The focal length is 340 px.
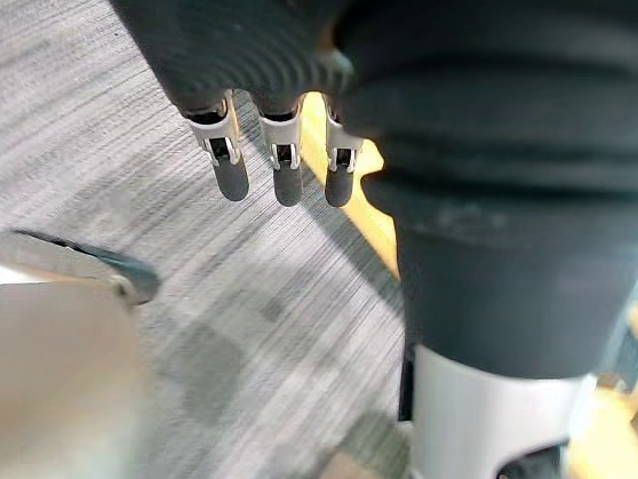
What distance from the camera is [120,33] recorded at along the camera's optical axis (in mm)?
547

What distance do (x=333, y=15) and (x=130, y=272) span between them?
51.1 centimetres

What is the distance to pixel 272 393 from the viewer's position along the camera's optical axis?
1.736 feet

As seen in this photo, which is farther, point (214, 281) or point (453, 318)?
point (214, 281)

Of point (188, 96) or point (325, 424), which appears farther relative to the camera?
point (325, 424)

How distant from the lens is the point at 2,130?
46.4cm

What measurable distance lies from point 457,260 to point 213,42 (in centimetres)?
6.4

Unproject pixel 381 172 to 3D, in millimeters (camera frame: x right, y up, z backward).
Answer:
(13, 14, -72)

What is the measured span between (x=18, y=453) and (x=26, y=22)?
2.018ft

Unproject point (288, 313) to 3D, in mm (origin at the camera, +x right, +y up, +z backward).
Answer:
(-49, -124, -564)

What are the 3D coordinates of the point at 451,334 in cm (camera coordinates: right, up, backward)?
(2.5, -1.8, -6.4)

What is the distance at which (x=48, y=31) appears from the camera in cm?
50.8

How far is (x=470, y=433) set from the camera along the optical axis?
0.213 feet

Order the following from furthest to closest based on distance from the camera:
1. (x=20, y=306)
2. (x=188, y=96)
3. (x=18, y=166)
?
(x=18, y=166) → (x=20, y=306) → (x=188, y=96)

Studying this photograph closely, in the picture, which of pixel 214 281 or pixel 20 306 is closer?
pixel 20 306

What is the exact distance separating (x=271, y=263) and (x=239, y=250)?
0.182 ft

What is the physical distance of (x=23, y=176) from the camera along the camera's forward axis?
46.4cm

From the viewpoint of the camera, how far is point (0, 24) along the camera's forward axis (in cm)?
48.5

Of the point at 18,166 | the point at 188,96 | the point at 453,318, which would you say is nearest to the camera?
the point at 453,318

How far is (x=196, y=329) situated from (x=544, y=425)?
19.99 inches

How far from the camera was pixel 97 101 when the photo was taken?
515 mm

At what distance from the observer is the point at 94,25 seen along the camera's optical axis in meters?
0.533

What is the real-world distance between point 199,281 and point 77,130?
269 mm
